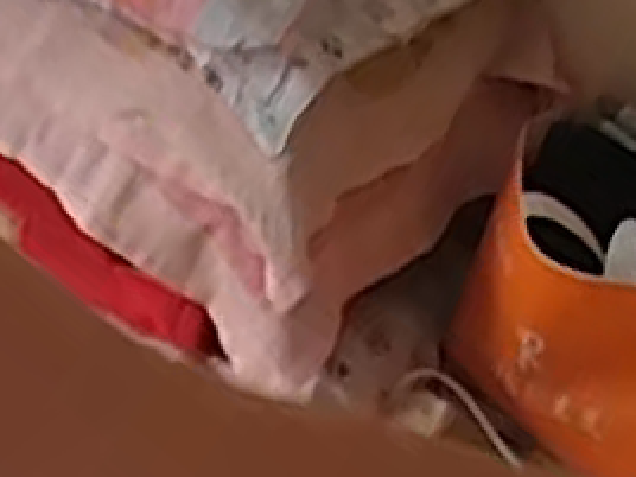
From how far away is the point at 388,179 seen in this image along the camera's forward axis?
116.2cm

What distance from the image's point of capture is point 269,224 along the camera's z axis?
1070mm

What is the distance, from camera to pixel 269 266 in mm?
1089

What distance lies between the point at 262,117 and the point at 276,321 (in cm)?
18.0

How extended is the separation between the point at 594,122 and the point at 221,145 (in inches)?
11.09

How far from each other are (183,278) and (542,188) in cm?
27.1

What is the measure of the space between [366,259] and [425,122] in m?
0.113

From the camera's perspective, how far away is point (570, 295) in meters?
1.045

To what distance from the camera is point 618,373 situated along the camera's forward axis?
3.482 feet

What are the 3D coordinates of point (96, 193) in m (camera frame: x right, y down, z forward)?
(-0.163, -0.034, 1.178)

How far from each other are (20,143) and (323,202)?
10.25 inches

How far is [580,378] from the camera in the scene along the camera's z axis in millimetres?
1083

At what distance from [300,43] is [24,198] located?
374 mm

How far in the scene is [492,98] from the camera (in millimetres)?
1213

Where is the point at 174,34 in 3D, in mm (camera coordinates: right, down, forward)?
(-91, -131, 1010)

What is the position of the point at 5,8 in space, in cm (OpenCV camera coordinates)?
(-22.5, -16.7, 115.8)

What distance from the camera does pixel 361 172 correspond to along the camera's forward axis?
1150 millimetres

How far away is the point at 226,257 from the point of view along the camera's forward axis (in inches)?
44.73
